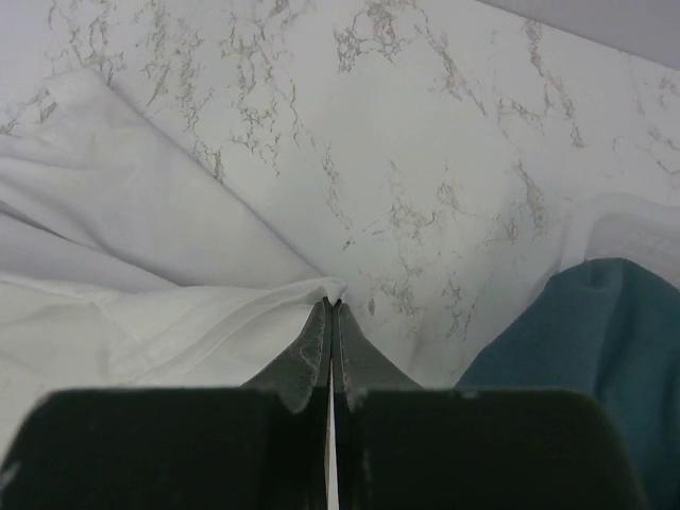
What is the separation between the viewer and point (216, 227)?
34.1cm

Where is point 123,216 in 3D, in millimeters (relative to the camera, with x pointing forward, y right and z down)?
(335, -174, -32)

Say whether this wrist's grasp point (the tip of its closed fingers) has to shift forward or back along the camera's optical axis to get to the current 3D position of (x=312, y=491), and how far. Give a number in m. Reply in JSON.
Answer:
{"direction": "back", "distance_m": 0.082}

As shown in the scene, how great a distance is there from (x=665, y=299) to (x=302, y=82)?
0.329m

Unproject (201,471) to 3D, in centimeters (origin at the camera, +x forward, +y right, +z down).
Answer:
(3.0, -1.0, 1.6)

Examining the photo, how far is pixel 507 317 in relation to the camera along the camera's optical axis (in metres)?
0.348

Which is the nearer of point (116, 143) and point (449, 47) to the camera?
point (116, 143)

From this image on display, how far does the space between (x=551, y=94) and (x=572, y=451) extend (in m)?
0.463

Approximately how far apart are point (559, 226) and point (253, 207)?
0.896 ft

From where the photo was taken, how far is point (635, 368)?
0.237 m

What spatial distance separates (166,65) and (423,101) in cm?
23.9

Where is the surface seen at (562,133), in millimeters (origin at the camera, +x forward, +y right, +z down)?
(401, 218, -119)

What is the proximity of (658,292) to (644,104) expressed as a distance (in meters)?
0.267

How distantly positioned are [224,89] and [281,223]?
0.138m

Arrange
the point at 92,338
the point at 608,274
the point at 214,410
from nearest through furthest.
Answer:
the point at 214,410 < the point at 608,274 < the point at 92,338

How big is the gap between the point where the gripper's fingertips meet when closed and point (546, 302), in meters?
0.143

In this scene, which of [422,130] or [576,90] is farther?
[576,90]

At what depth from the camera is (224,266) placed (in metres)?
0.334

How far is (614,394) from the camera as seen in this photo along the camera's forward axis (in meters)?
0.233

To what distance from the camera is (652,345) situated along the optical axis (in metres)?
0.241

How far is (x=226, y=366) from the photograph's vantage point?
0.994ft

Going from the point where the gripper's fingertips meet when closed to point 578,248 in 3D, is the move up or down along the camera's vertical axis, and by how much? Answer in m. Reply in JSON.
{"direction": "up", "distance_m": 0.026}

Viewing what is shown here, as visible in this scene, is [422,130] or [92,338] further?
[422,130]

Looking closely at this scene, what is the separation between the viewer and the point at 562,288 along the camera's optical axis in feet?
0.759

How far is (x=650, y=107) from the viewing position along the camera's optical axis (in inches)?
16.54

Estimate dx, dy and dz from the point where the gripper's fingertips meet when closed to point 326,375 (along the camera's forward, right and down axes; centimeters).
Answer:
(-6.3, 0.0, 0.4)

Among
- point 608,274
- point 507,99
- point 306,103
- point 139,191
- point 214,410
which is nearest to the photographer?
point 214,410
